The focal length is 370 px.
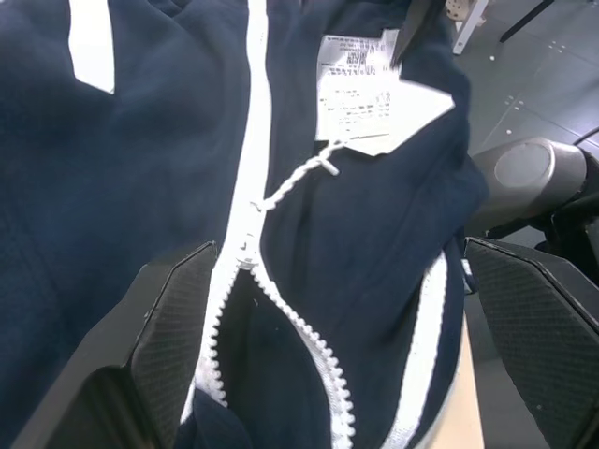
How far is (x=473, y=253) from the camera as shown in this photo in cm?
10.2

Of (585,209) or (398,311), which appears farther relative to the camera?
(585,209)

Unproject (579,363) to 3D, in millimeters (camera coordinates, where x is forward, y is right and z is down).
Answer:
(64, 49, 24)

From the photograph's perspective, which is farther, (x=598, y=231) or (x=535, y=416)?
(x=598, y=231)

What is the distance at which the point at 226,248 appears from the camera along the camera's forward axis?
15.1cm

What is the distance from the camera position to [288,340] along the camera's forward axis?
0.146 meters

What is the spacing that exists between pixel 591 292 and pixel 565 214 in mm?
349

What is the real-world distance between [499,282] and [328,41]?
0.612 feet

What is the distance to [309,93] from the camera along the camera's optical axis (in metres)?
0.208

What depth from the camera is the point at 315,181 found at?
19.0 cm

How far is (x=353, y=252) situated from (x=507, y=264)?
3.78 inches

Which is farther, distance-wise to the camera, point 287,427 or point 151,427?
point 287,427

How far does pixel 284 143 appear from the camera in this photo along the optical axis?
0.192m

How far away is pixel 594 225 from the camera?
0.324 meters

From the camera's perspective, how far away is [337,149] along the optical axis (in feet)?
0.658

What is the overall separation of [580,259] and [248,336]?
33.0cm

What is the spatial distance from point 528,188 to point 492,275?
310 millimetres

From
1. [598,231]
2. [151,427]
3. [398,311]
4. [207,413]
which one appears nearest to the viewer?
[151,427]

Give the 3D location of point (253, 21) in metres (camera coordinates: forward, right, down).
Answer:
(0.216, -0.027, -0.121)

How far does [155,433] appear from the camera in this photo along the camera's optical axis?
6.4cm

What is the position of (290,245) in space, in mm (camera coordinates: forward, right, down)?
(173, -4, 9)

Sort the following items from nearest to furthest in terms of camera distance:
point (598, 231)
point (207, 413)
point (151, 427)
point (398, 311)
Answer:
point (151, 427) → point (207, 413) → point (398, 311) → point (598, 231)

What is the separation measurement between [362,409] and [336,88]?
0.170 m
